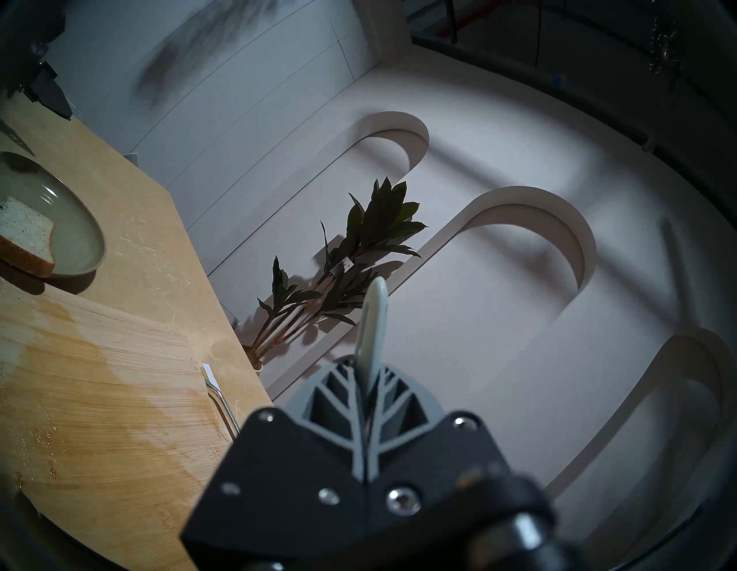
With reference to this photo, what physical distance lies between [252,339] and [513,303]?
1.63 m

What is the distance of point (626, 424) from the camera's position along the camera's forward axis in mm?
1166

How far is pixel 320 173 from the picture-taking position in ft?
7.96

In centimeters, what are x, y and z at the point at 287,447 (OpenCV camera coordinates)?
(-1.9, 3.9, 6.4)

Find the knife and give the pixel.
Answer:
(373,319)

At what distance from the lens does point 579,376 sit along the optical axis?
1186mm

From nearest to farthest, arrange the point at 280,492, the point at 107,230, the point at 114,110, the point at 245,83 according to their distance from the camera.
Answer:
the point at 280,492 → the point at 107,230 → the point at 114,110 → the point at 245,83

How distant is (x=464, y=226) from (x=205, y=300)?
172.3 centimetres

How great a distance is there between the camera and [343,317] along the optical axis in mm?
1595

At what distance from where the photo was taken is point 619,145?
1516 mm

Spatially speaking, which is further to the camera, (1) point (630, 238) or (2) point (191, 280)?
(1) point (630, 238)

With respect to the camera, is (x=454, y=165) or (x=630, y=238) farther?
(x=454, y=165)

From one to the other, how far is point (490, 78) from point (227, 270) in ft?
8.98

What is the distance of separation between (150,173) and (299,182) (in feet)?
3.83

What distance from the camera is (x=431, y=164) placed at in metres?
1.88

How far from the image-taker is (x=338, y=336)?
1.78 metres

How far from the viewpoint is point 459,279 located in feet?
5.68

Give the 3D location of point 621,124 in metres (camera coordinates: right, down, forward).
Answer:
(1.763, -1.106, 1.507)
